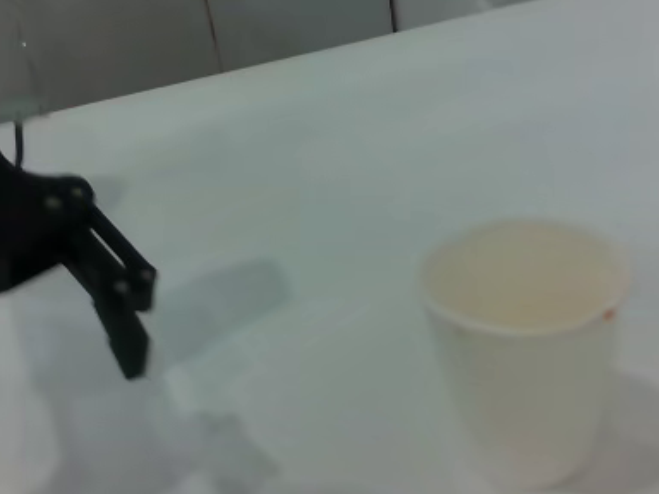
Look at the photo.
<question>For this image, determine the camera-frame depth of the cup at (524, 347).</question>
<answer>about 35.6 cm</answer>
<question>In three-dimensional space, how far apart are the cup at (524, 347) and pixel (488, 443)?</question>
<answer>about 5.6 cm</answer>
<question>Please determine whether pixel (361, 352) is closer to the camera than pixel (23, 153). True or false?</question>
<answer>true</answer>
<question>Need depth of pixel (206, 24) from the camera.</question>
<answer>about 205.1 cm</answer>
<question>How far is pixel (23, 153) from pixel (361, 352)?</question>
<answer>about 32.6 cm</answer>
